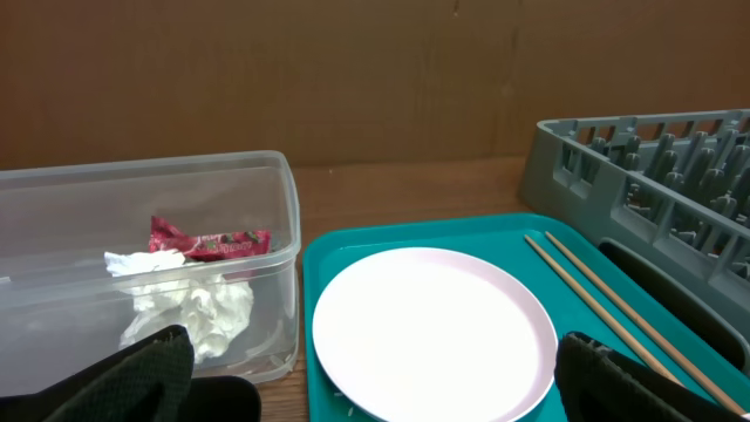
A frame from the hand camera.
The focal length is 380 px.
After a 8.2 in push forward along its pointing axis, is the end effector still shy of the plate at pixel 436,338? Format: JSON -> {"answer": false}
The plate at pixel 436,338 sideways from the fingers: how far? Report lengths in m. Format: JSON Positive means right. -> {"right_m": 0.048}
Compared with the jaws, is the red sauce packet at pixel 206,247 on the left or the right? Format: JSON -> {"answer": "left"}
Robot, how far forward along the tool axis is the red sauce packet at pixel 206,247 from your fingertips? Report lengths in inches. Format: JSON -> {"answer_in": 8.7}
